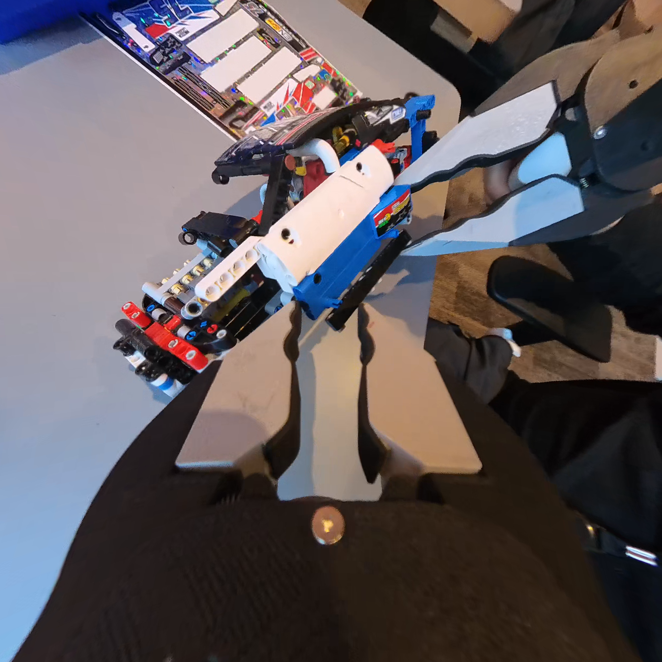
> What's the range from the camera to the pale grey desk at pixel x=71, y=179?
The pale grey desk at pixel x=71, y=179 lies at roughly 19.2 centimeters from the camera.
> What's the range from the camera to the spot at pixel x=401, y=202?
The distance between the lens and the spot at pixel x=401, y=202 is 16.7 centimeters.
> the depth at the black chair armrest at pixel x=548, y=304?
The black chair armrest at pixel x=548, y=304 appears at a camera distance of 38.4 centimeters.
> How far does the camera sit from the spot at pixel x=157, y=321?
The camera's distance to the spot at pixel x=157, y=321 comes out to 13.4 centimeters.
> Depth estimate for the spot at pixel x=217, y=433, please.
Along the camera's viewing axis, the spot at pixel x=217, y=433 is 7.0 centimeters out.
